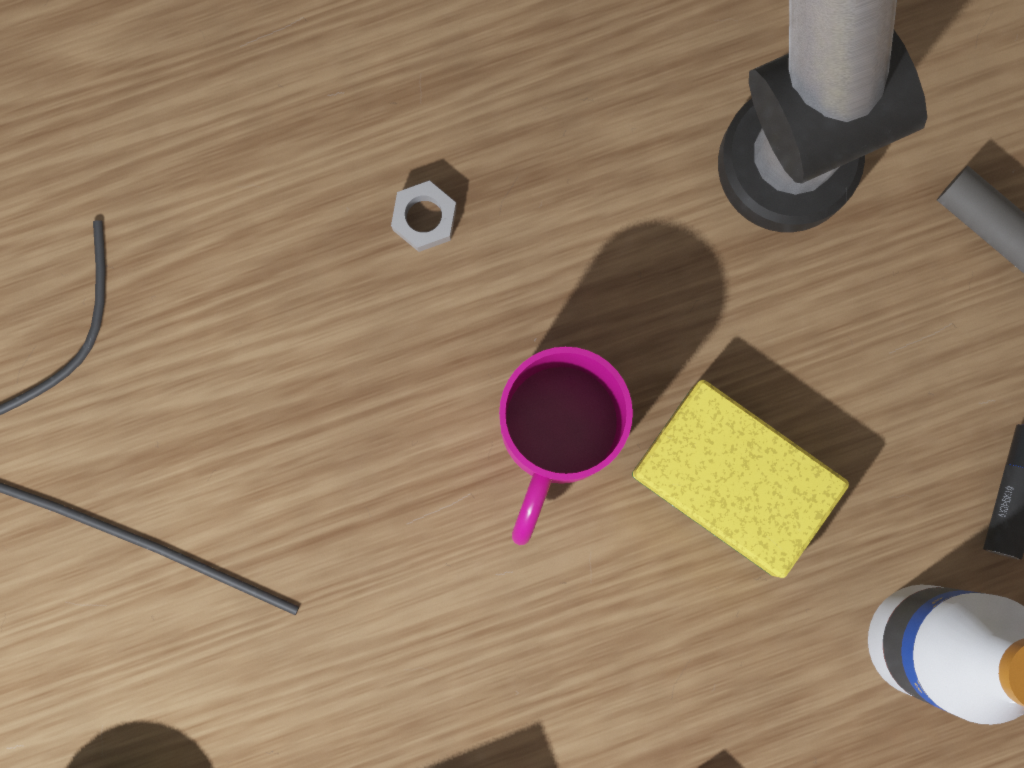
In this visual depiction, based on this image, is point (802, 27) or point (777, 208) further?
point (777, 208)

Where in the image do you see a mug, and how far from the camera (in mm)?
[562,423], 1018 mm

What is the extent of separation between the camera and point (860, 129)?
0.849m

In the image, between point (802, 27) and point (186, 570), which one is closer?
point (802, 27)

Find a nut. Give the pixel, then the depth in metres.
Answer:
[414, 197], 1.014 metres

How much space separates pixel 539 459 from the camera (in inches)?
40.03

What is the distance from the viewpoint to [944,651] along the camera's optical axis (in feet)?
2.825

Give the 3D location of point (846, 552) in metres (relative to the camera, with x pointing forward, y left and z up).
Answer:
(1.017, -0.181, -0.091)

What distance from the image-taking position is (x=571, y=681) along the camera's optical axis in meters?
1.012

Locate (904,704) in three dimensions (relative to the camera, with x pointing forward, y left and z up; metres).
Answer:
(1.011, -0.211, -0.172)

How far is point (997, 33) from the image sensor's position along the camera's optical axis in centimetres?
103.8

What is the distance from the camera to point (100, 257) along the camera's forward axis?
1.024 m

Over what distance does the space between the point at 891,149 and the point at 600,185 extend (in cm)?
16.1

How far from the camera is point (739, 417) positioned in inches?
38.80

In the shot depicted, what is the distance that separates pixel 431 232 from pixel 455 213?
24mm

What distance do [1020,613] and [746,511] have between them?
16.7cm

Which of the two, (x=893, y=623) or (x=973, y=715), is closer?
(x=973, y=715)

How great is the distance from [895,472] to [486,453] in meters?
0.222

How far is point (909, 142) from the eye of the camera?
1.033 metres
